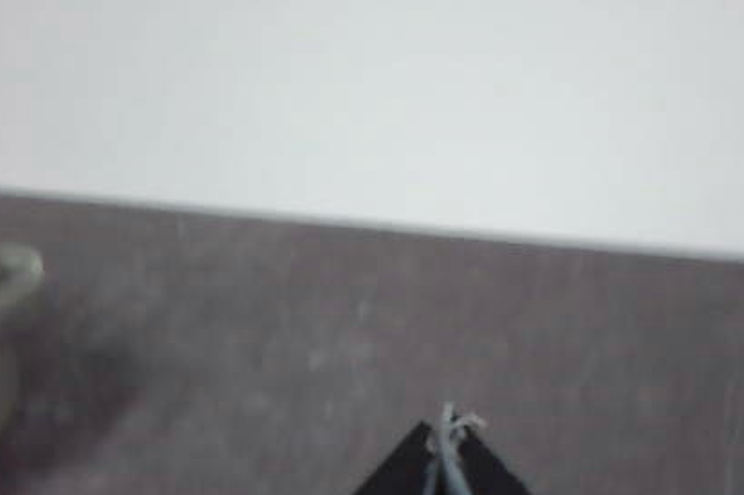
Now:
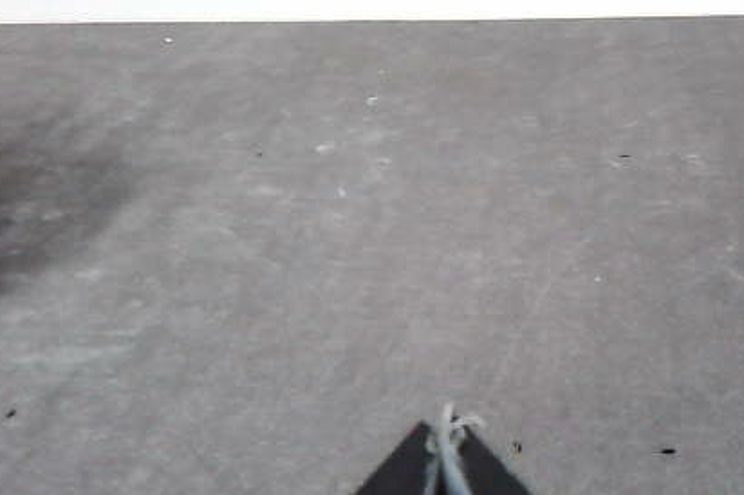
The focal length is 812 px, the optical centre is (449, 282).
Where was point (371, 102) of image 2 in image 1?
[361, 312]
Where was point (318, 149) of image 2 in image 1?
[311, 357]
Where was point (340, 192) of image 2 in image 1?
[328, 406]
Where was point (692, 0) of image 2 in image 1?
[652, 233]
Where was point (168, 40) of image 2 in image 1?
[180, 228]
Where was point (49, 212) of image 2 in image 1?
[61, 409]
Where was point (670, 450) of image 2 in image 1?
out of view
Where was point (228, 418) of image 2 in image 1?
out of view
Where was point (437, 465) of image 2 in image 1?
on the gripper
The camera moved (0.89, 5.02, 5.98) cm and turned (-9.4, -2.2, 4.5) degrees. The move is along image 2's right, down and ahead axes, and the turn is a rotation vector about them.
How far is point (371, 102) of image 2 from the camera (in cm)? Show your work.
Same point in image 1: (361, 312)
Lens distortion: small
Corrected for the turn = (361, 312) rotated by (9.4, 2.2, -4.5) degrees = (389, 184)
Parallax in y = 184 - 102 = 82 px
Pixels from centre = 184 - 282 = -98 px
Depth = (focal length * move down - pixels from centre * move ahead) / parallax = (812 * 5.02 - (-98) * 5.98) / 82 = (4076.24 - (-586.04)) / 82 = 4662.28 / 82 = 56.9 cm
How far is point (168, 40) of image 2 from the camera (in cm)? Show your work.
Same point in image 1: (180, 228)
Lens distortion: small
Corrected for the turn = (180, 228) rotated by (9.4, 2.2, -4.5) degrees = (200, 114)
Parallax in y = 114 - 40 = 74 px
Pixels from centre = 114 - 282 = -168 px
Depth = (focal length * move down - pixels from centre * move ahead) / parallax = (812 * 5.02 - (-168) * 5.98) / 74 = (4076.24 - (-1004.64)) / 74 = 5080.88 / 74 = 68.7 cm
